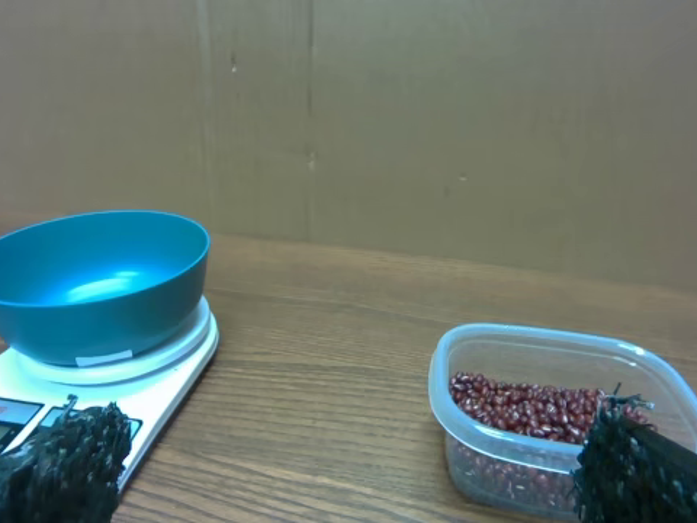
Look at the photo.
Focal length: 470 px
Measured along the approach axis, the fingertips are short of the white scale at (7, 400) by 180 millimeters.
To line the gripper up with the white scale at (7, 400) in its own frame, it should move 245 millimeters to the left and 152 millimeters down.
